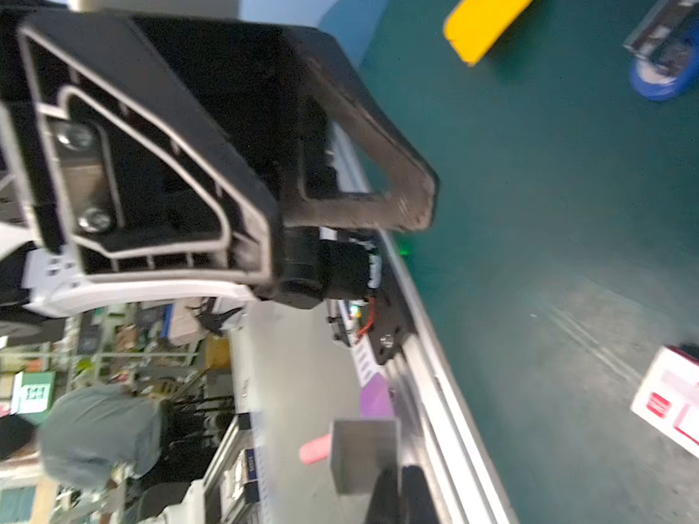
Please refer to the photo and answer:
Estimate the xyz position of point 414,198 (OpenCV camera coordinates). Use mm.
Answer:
(19, -17, 118)

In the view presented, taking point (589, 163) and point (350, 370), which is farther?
point (350, 370)

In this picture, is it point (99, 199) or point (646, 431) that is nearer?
point (99, 199)

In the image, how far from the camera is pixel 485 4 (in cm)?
35.1

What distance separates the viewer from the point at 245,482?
75.0 cm

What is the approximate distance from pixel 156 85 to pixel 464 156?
12.87 inches

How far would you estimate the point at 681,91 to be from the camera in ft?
0.74

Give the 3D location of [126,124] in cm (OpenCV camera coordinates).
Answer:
(-5.0, -3.0, 10.1)

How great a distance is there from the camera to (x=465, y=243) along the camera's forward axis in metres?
0.37

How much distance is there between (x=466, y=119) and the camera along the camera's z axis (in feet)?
1.26

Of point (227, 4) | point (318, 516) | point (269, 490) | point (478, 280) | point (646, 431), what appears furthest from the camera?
point (269, 490)

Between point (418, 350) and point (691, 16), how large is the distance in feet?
1.03

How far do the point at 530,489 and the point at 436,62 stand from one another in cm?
38.0

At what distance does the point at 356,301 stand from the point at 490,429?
19.7 centimetres

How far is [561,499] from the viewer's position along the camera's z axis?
268 mm

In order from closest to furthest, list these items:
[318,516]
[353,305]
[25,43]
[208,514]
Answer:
[25,43], [353,305], [318,516], [208,514]

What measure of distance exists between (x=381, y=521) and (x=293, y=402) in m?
0.62

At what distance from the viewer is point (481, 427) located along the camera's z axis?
334 millimetres

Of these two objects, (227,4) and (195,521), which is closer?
(227,4)

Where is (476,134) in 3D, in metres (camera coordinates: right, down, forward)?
(0.117, -0.109, 0.371)

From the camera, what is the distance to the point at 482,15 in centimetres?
35.0

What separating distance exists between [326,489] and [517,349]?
34.8 centimetres

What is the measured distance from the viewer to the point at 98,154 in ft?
0.36
